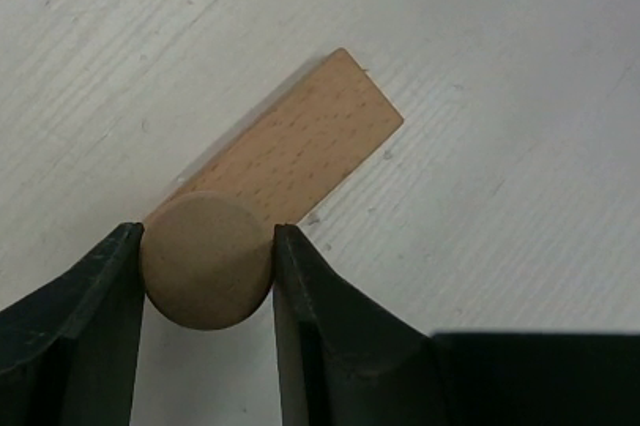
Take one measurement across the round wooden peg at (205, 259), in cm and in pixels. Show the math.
True size ≈ 3.2 cm
Endpoints: (201, 328), (210, 191)
Size in pixels = sqrt((210 - 201)^2 + (328 - 191)^2) = 137 px
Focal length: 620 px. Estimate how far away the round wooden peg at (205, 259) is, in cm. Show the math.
Depth = focal length * true size / size in pixels = 620 * 3.2 / 137 = 14.5 cm
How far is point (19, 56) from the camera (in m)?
0.185
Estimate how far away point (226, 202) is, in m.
0.142
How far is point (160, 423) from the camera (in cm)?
18.8
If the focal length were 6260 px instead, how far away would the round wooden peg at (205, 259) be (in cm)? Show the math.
Depth = focal length * true size / size in pixels = 6260 * 3.2 / 137 = 146.2 cm
